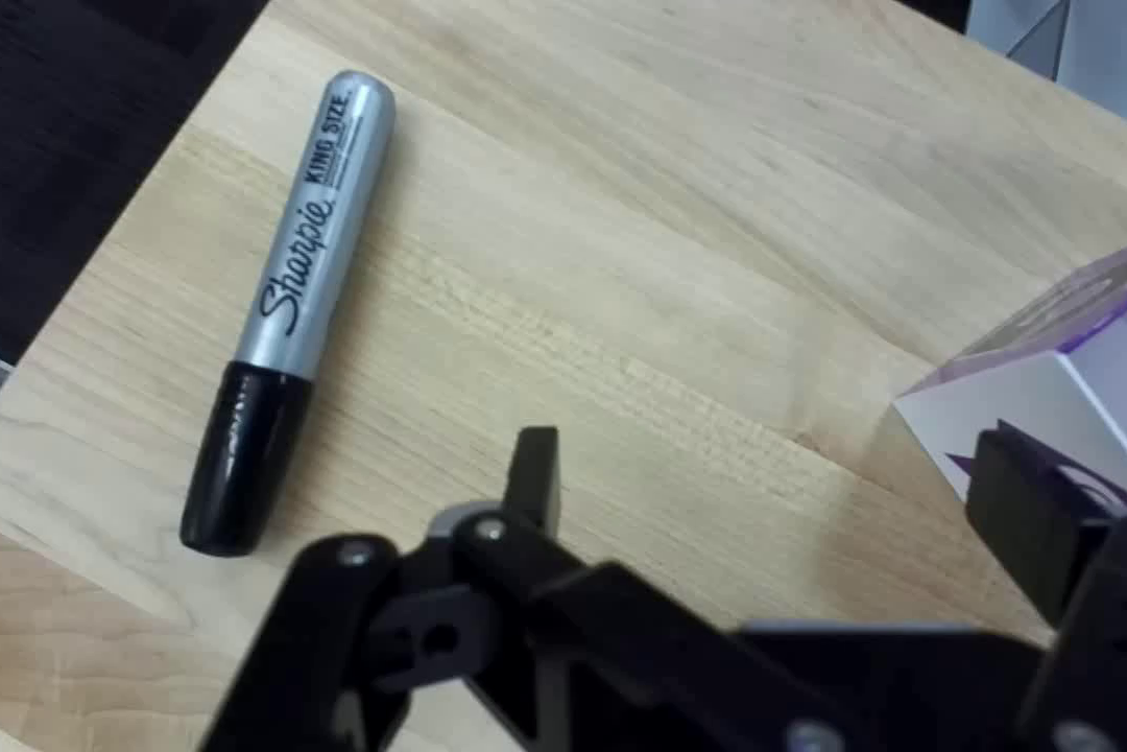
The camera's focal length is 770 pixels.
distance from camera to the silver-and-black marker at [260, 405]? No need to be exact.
Around 20 centimeters.

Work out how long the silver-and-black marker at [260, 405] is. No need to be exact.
Around 14 centimeters.

